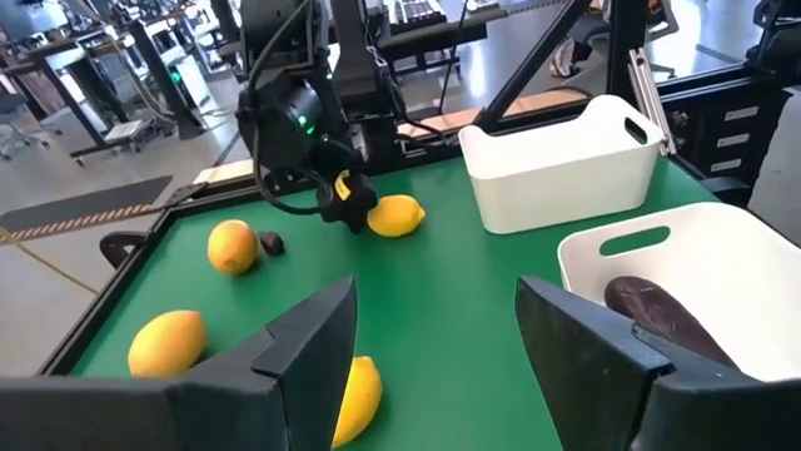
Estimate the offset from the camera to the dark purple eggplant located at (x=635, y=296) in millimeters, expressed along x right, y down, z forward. (173, 50, 302)
